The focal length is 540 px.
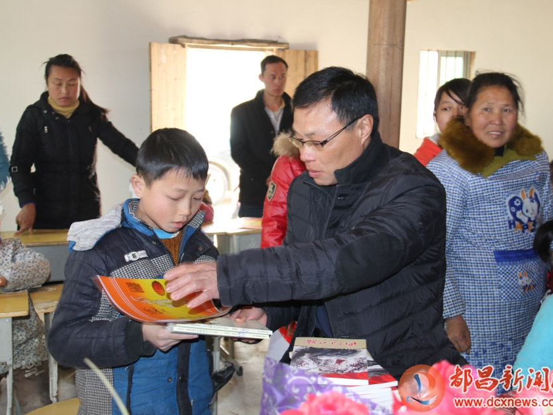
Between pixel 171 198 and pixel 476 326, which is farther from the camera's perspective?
pixel 476 326

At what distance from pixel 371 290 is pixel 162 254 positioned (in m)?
0.66

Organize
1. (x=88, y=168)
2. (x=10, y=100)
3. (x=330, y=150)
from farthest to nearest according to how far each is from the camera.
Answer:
(x=10, y=100)
(x=88, y=168)
(x=330, y=150)

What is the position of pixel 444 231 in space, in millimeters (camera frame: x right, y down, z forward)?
(461, 65, 1487)

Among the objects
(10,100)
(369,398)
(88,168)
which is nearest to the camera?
(369,398)

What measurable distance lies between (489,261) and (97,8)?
5722 mm

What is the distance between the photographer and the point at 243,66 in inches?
308

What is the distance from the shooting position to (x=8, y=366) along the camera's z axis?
2608 mm

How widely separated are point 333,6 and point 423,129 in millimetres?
2586

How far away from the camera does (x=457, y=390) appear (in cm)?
85

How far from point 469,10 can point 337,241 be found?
8.80 m

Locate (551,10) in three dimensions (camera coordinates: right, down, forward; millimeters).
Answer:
(4796, -3443, 9507)

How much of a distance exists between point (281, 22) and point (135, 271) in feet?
21.6

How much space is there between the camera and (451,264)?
2.40 meters

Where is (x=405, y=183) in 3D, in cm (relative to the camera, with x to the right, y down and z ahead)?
(33, -6, 140)

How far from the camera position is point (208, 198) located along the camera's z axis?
462cm

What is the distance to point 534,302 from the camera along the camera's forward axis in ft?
7.92

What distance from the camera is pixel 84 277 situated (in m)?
1.51

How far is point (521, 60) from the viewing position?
30.7 ft

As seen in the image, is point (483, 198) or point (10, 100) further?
point (10, 100)

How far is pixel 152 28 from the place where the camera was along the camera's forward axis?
22.2 feet

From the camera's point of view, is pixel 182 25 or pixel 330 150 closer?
pixel 330 150

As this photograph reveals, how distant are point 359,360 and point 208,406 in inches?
35.1
